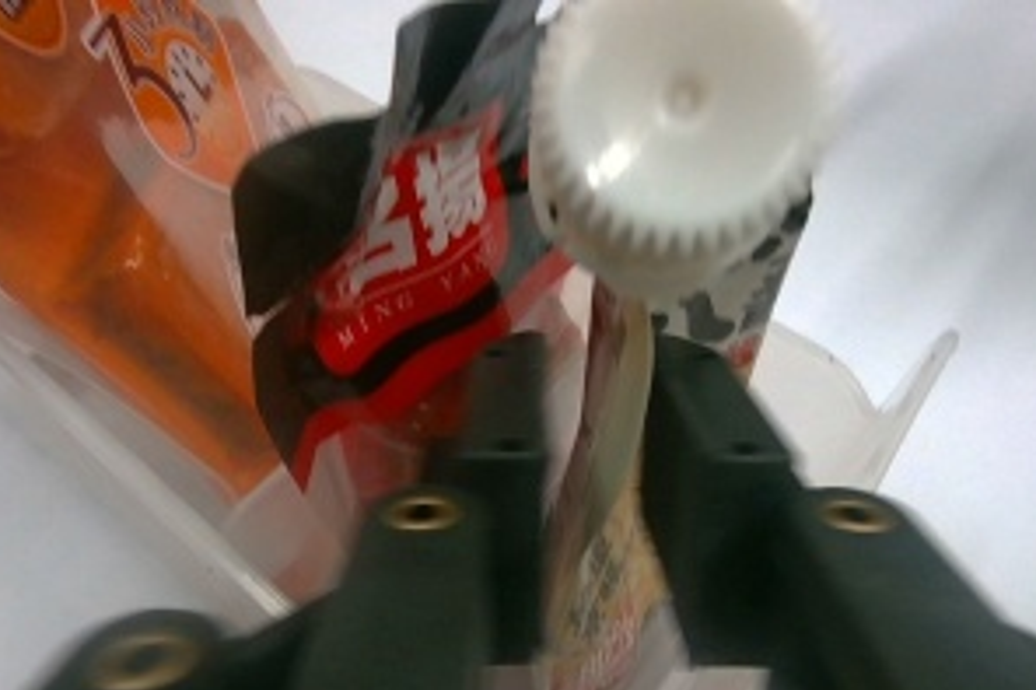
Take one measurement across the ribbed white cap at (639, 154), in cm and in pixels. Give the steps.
Actual size ≈ 2.9 cm
Edges: (530, 154), (817, 154)
Size in the image = 817 - 530 = 287 px
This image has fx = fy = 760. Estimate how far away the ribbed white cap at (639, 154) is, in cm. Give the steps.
Depth = focal length × actual size / size in the image = 760 × 2.9 / 287 = 7.7 cm
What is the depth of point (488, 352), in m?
0.12
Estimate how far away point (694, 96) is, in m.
0.07
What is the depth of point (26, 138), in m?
0.12
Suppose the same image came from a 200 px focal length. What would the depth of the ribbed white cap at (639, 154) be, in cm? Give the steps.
Depth = focal length × actual size / size in the image = 200 × 2.9 / 287 = 2.0 cm
